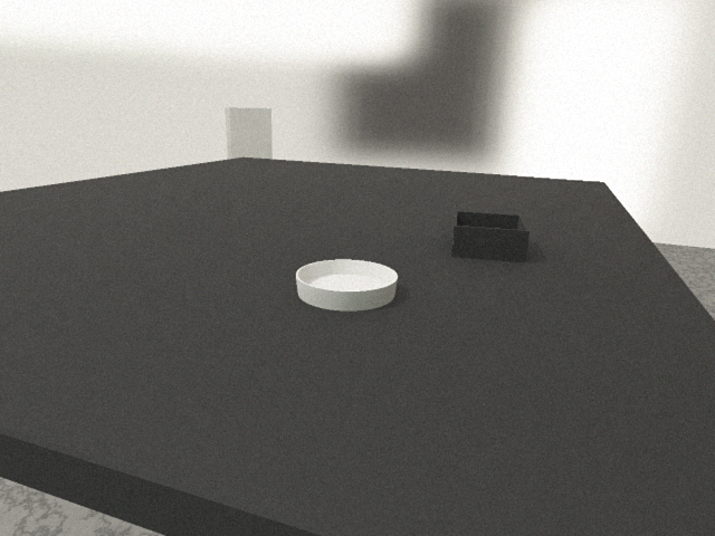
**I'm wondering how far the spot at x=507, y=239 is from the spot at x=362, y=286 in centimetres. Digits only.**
17.7

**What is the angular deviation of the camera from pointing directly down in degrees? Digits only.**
73

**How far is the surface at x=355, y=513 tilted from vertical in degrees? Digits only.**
90

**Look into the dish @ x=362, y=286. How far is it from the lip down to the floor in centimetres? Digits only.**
1.3

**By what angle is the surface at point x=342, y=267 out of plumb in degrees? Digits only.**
6

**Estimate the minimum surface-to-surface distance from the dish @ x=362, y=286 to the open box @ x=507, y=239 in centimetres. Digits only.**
11.6

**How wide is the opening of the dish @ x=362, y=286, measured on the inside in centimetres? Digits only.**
7.9

